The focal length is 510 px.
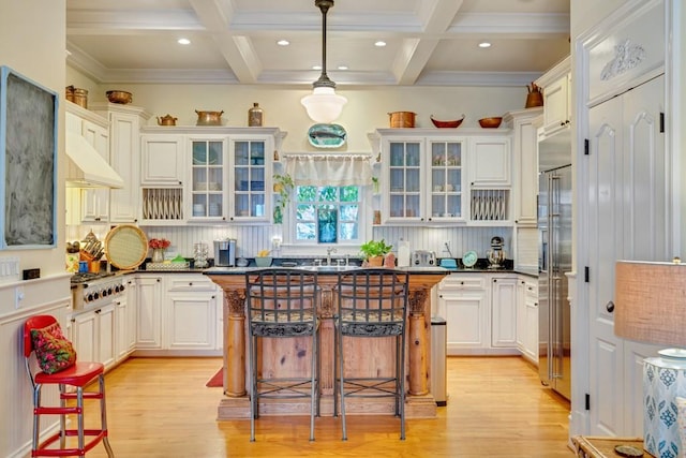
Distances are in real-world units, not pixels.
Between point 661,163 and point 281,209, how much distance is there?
461cm

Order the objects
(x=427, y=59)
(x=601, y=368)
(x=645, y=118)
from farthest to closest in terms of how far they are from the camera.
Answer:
(x=427, y=59)
(x=601, y=368)
(x=645, y=118)

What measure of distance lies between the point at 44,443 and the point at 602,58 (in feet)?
13.3

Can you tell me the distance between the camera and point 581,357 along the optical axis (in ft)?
10.8

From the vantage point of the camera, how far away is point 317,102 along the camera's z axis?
421cm

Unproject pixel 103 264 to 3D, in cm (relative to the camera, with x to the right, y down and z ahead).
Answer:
(-260, 38, 557)

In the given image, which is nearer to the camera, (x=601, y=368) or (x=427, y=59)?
(x=601, y=368)

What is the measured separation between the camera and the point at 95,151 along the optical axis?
5.09 meters

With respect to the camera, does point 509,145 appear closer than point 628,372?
No

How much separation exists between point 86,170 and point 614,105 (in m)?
3.98

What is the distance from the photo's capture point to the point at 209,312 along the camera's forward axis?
229 inches

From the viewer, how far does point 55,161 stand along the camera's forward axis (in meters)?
3.35

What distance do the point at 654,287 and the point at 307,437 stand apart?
2577 mm

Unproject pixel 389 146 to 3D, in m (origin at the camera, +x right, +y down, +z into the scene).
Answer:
(0.56, -0.99, 6.17)

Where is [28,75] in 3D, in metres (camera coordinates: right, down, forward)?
(-1.88, -0.92, 3.07)

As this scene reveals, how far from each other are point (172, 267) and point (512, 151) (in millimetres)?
4225

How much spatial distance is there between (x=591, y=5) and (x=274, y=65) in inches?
147

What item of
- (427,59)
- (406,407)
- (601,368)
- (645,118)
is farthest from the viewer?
(427,59)

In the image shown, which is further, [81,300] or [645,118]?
[81,300]

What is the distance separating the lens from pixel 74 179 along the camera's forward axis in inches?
170

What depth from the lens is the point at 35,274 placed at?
121 inches

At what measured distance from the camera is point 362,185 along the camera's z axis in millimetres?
6473

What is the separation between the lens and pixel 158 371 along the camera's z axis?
17.2 ft
